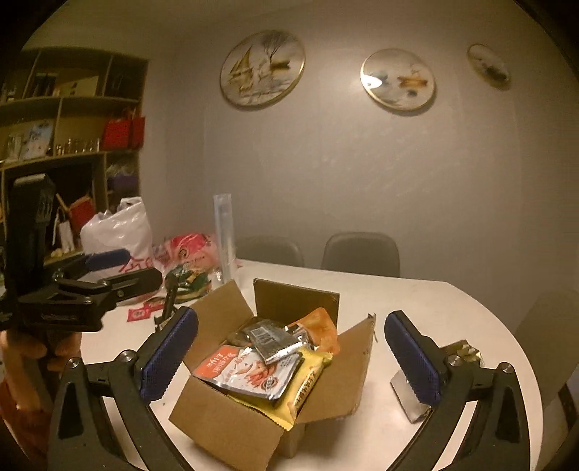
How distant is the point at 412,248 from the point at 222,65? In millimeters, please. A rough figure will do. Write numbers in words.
One thousand six hundred seventy-eight millimetres.
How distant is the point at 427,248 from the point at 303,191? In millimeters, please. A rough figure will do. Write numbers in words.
Seven hundred forty millimetres.
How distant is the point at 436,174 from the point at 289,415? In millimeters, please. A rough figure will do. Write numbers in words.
One thousand one hundred fifty-nine millimetres.
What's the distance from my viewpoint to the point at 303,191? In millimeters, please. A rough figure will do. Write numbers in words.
One thousand one hundred ninety-four millimetres.
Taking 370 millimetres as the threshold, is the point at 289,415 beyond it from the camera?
No.
